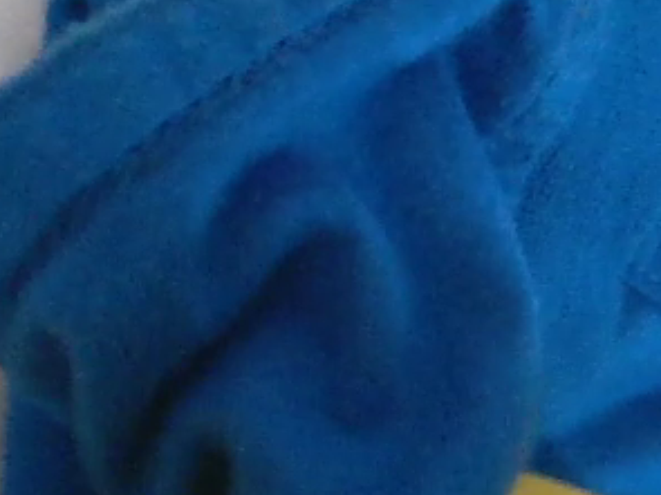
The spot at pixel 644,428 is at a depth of 5 inches.
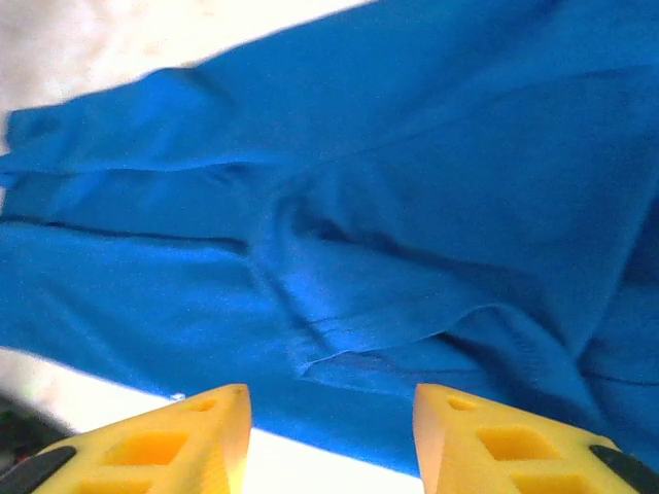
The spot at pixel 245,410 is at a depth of 3 inches.
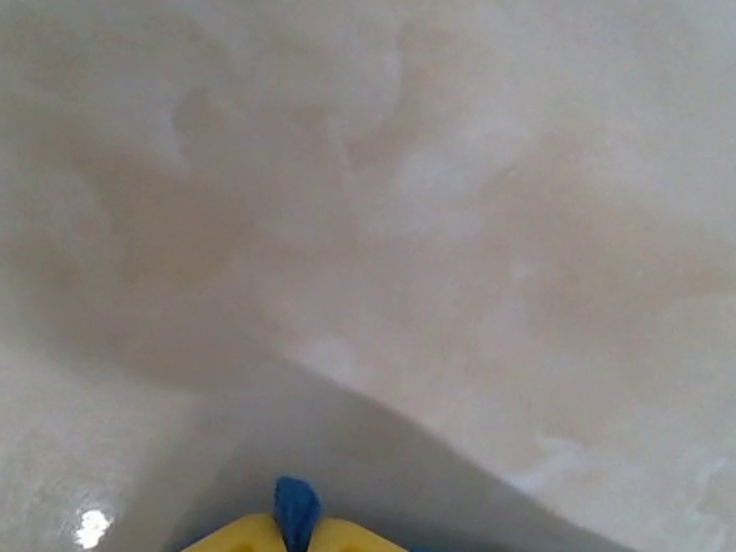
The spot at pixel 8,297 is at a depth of 4 inches.
